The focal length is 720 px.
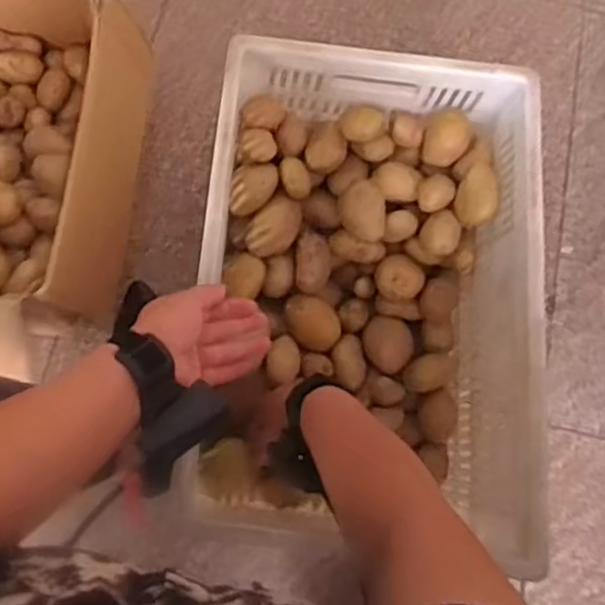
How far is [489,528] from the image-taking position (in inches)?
28.90

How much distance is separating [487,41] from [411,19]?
0.387ft

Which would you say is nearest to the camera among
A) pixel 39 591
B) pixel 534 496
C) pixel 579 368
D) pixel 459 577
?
pixel 39 591

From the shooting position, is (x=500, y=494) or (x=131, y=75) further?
(x=131, y=75)

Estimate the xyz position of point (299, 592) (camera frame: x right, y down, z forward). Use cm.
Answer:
(-0.7, 33.5, 89.9)

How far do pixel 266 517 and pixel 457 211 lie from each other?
0.384 meters

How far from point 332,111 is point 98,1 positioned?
301 millimetres

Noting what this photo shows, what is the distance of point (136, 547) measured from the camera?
875 millimetres

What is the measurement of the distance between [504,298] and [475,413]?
0.464 feet

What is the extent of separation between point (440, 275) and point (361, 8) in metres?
0.445

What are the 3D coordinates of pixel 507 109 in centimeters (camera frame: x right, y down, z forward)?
(22.7, -21.7, 80.3)

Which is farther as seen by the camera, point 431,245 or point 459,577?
point 431,245

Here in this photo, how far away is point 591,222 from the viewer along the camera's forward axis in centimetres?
105.3

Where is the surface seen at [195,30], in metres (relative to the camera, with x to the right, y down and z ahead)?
(-0.158, -0.406, 1.024)

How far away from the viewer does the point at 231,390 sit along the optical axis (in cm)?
84.3

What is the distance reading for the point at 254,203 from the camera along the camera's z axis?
80.6 cm

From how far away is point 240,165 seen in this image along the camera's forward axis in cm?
80.3

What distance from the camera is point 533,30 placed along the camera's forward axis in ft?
3.599

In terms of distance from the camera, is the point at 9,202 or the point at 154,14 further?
the point at 154,14

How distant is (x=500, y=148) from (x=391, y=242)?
162 mm

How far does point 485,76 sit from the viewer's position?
0.751 m

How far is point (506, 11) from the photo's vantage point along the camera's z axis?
109.8 cm

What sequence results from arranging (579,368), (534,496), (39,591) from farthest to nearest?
(579,368)
(534,496)
(39,591)
